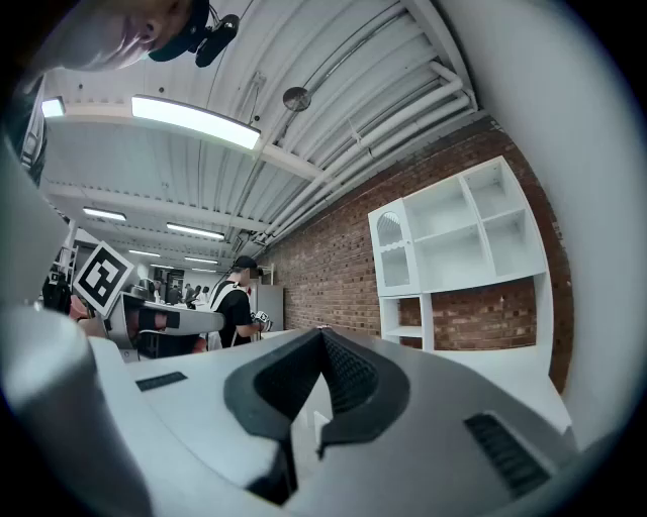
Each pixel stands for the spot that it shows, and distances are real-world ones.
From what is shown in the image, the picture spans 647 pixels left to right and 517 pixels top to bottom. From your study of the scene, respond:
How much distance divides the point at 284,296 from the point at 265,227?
155.7 centimetres

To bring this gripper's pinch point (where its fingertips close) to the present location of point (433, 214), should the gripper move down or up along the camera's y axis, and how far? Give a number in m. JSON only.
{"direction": "up", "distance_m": 0.337}

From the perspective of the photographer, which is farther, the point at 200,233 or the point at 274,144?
the point at 200,233

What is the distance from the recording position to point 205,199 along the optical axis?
87.13 inches

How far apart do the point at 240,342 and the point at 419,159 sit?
85.21 inches

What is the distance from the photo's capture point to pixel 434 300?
94.5 centimetres

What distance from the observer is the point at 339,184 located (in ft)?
5.694

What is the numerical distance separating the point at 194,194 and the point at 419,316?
343.3 cm

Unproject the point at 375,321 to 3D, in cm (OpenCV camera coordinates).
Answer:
(47.3, 62.8, 129.3)

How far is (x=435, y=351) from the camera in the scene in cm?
80.5

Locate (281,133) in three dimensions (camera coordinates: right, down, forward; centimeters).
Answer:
(-45.0, -126.9, 134.3)

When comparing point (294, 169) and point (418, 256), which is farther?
point (294, 169)

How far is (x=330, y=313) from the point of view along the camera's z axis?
5.783 feet

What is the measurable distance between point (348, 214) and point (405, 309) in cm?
119.3

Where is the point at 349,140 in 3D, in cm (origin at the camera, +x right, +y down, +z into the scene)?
(27.8, -124.5, 145.1)

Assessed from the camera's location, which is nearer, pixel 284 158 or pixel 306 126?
pixel 306 126

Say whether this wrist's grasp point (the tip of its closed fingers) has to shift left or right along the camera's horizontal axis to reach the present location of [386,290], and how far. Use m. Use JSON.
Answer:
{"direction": "right", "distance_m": 0.418}

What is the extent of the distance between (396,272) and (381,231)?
308mm

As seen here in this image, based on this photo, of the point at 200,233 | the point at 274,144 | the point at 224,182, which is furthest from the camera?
the point at 200,233

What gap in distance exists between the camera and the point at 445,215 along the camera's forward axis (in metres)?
0.891

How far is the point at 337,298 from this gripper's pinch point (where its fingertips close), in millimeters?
1682

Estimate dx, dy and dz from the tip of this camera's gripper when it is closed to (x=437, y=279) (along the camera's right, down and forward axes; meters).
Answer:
(0.780, 0.124, 0.790)

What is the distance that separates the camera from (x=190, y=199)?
212.8 centimetres

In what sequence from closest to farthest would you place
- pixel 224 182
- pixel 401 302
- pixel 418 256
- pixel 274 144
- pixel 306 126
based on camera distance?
pixel 418 256 → pixel 401 302 → pixel 306 126 → pixel 274 144 → pixel 224 182

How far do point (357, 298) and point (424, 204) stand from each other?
3.428 feet

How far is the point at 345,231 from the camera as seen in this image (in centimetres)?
176.7

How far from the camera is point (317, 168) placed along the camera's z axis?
5.887 feet
